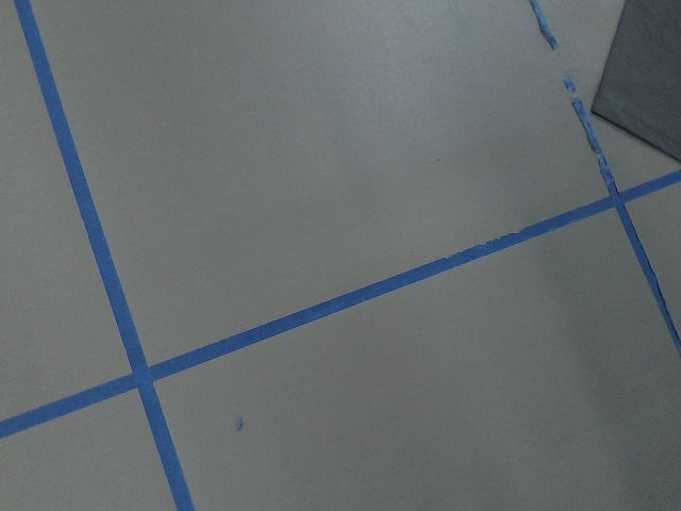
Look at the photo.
In camera coordinates, pixel x=120, y=274 has a depth of thirteen inches.
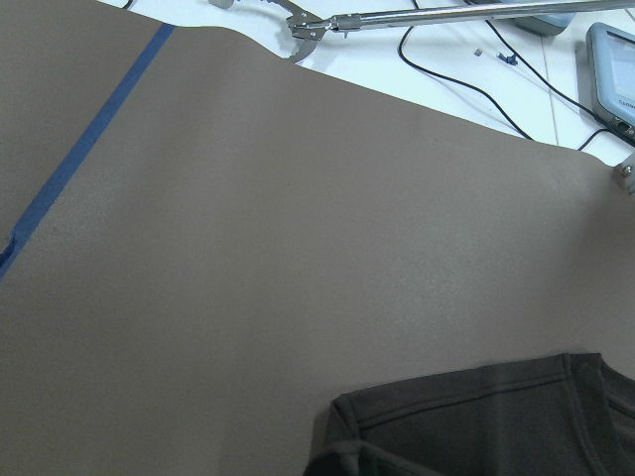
In camera coordinates, pixel x=76, y=410 has a depth of eight inches.
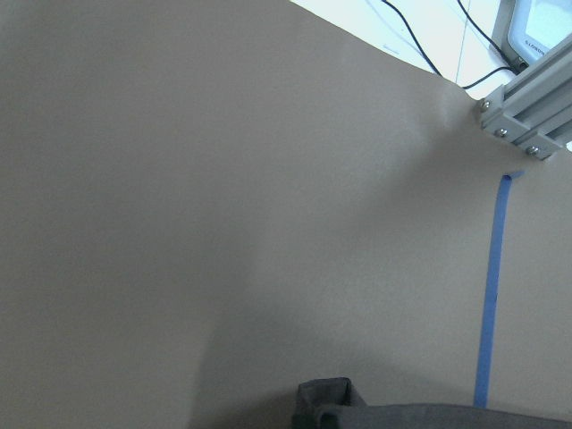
In camera coordinates, pixel x=330, y=307 has a depth of ten inches.
